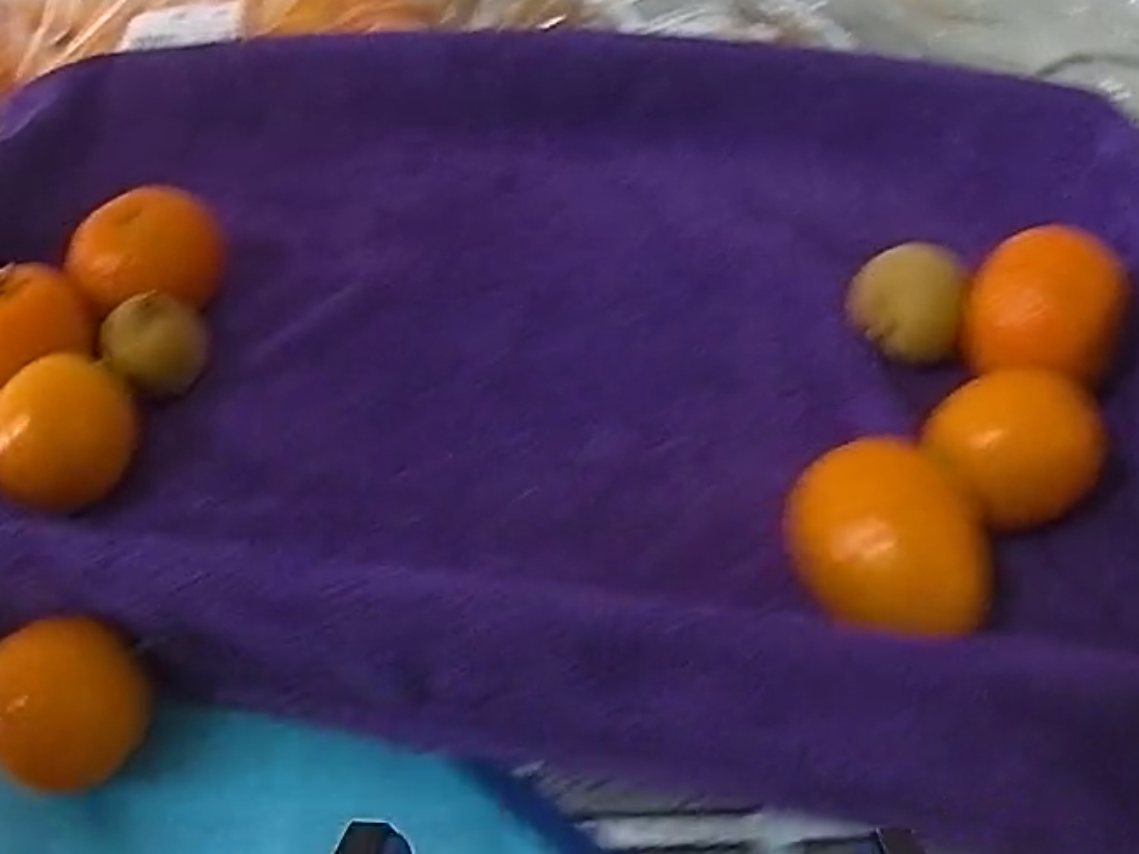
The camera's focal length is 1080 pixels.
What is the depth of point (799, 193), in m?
0.280
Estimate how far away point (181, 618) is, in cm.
16.9
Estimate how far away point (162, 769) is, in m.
0.181
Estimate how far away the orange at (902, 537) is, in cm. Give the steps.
Actual size ≈ 3.5 cm
Endpoints: (785, 537), (985, 537)
Size in pixels = 985 - 785 = 200 px
Depth = focal length · actual size / size in pixels = 1080 · 3.5 / 200 = 18.9 cm
